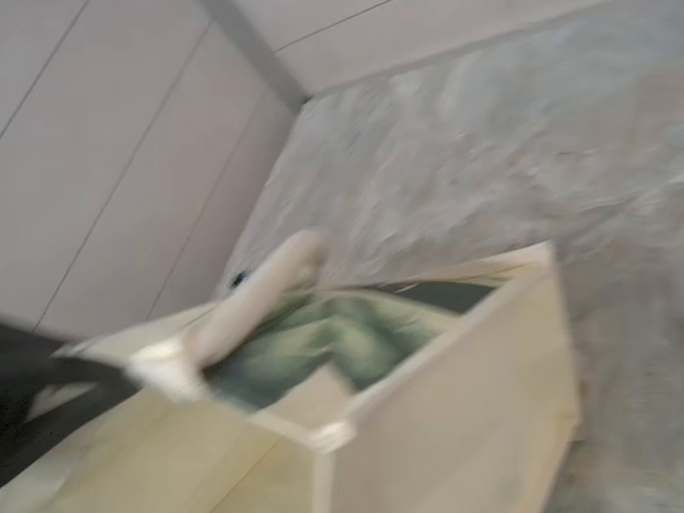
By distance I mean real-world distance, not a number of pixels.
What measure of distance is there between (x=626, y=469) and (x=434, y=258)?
26.4 cm

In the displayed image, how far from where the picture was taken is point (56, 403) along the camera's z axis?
0.741 feet

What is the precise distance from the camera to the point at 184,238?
847 millimetres

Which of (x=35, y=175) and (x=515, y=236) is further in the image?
(x=35, y=175)

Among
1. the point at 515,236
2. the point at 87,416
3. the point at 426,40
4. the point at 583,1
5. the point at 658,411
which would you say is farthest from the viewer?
the point at 426,40

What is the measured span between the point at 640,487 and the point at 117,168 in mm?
769

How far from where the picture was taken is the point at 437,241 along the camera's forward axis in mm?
518

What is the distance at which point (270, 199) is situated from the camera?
0.799m

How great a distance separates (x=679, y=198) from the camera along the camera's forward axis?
374 mm

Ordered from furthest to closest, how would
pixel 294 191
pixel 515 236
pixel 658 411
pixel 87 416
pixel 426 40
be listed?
pixel 294 191 > pixel 426 40 > pixel 515 236 > pixel 658 411 > pixel 87 416

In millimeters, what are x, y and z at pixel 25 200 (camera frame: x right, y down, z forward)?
(-418, -62, 697)

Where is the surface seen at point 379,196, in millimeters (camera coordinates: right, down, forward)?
(48, -64, 624)

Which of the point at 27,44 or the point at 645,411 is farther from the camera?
the point at 27,44

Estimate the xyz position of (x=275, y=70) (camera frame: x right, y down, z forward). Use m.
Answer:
(-0.097, -0.250, 0.795)

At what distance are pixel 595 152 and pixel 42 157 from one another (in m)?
0.688

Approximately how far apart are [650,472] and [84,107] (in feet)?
2.629

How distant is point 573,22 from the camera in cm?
56.0

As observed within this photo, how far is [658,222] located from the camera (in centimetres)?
37.4

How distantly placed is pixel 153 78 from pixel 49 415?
709mm

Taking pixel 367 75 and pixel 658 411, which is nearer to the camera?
pixel 658 411

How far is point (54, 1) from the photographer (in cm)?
74.6

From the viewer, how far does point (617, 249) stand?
15.08 inches

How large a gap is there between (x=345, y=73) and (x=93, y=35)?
1.190ft
